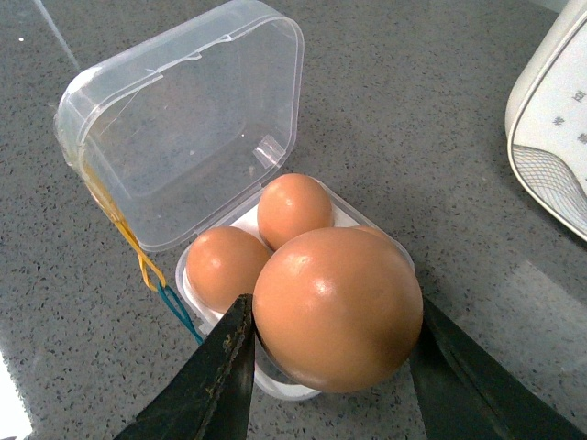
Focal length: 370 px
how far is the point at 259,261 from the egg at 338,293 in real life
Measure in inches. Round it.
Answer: Approx. 4 inches.
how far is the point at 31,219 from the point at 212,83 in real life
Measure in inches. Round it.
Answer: Approx. 7 inches.
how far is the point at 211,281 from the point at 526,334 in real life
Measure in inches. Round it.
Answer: Approx. 7 inches.
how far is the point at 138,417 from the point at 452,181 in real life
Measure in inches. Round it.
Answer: Approx. 10 inches.
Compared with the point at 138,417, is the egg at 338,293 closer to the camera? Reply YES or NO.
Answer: NO.
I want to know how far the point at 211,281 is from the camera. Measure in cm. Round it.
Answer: Approx. 17 centimetres.
